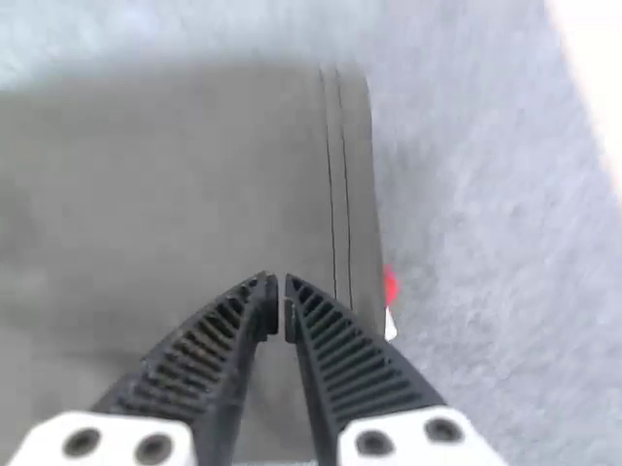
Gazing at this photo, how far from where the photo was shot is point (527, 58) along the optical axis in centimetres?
28.0

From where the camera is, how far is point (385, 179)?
262mm

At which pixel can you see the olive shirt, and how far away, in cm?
[146,193], 17.7 cm

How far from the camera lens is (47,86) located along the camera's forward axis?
21.8cm

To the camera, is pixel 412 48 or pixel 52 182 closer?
pixel 52 182

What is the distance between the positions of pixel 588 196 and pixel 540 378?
119mm

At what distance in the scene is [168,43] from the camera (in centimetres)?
24.5

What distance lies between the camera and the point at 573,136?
283mm

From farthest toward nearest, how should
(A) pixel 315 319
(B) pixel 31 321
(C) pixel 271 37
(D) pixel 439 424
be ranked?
1. (C) pixel 271 37
2. (B) pixel 31 321
3. (A) pixel 315 319
4. (D) pixel 439 424

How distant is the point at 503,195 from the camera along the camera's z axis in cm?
27.4

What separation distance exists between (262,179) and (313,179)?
2.1cm

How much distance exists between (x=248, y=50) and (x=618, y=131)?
0.24 m

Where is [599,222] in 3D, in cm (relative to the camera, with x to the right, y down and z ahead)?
(18.8, -0.3, 28.3)

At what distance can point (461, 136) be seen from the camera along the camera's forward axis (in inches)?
10.68

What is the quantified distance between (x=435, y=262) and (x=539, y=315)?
0.246 ft

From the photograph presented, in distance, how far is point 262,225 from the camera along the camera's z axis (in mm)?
181

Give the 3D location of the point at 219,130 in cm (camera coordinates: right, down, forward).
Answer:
(-3.6, -4.1, 18.5)

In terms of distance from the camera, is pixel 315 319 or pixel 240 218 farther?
pixel 240 218
